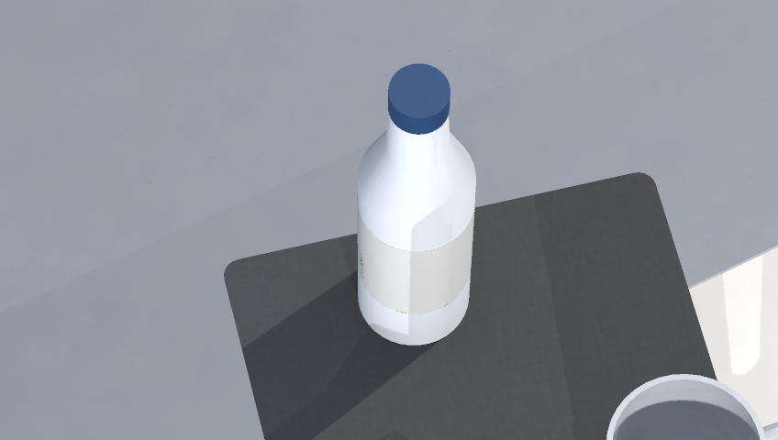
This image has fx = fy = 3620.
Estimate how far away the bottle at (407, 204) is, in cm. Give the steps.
True span ~ 5.9 cm
Edges: (358, 204), (474, 204)
Span in pixels = 474 - 358 = 116 px
Distance from the camera = focal length * true span / span in pixels = 3620 * 5.9 / 116 = 184.1 cm
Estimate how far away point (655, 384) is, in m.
1.811
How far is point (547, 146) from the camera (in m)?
2.672
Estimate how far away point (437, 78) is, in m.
1.746
